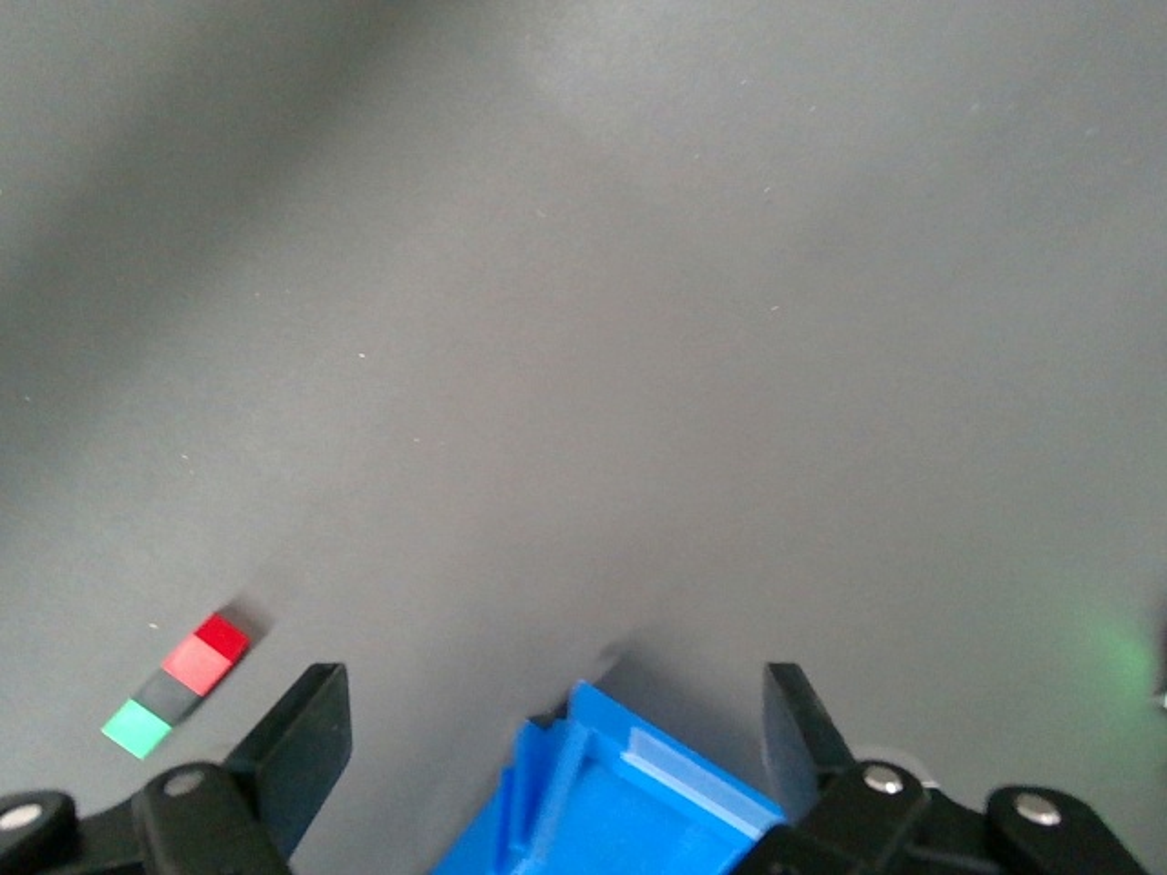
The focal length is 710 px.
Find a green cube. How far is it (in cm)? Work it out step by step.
Position in the image: (135, 728)
Edges: (115, 714), (158, 744)
Span in the image = √((158 - 115)² + (744 - 714)²) = 52 px
Physical span ≈ 4.0 cm
Depth = focal length × physical span / span in the image = 710 × 4.0 / 52 = 54.6 cm
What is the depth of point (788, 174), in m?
0.48
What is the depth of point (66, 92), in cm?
44.2
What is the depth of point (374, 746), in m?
0.56
